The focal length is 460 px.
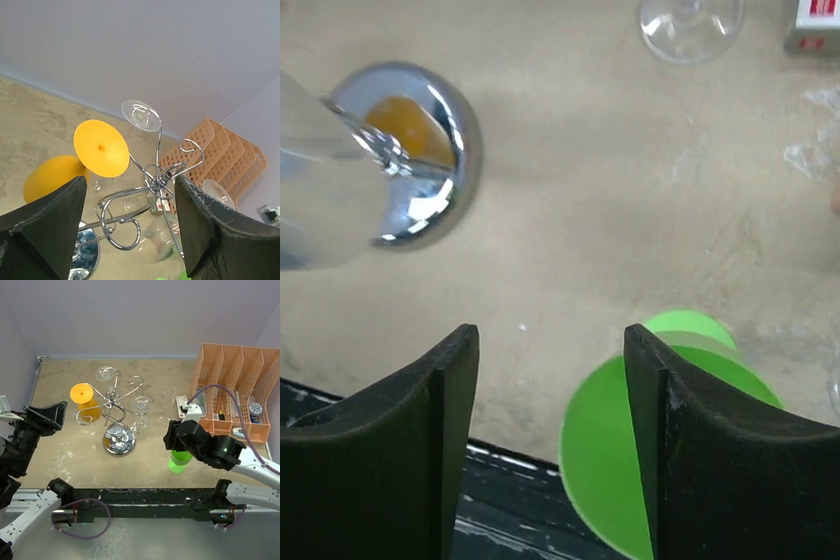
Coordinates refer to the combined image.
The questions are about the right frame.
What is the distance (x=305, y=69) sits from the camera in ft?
1.30

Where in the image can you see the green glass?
[604,456]

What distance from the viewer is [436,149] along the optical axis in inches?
13.47

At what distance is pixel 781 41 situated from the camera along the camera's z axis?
0.976 ft

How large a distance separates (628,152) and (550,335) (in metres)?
0.14

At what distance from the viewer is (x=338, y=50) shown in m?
0.39

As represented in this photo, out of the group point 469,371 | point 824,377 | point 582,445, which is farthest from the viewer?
point 824,377

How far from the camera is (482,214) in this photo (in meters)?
0.35

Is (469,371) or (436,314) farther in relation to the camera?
(436,314)

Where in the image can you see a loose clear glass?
[690,24]

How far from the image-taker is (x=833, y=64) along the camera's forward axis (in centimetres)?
28.9

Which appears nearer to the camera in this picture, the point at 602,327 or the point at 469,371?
the point at 469,371

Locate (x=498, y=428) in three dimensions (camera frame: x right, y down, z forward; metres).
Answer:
(-0.048, 0.116, 0.356)

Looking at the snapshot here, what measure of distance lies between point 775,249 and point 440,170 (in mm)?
243

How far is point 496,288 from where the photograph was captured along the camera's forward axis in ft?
1.16

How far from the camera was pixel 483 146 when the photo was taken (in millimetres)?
353

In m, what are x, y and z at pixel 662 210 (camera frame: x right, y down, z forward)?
(0.071, -0.048, 0.320)

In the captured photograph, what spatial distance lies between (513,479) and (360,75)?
337 millimetres

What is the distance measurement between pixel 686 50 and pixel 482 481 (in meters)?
0.35
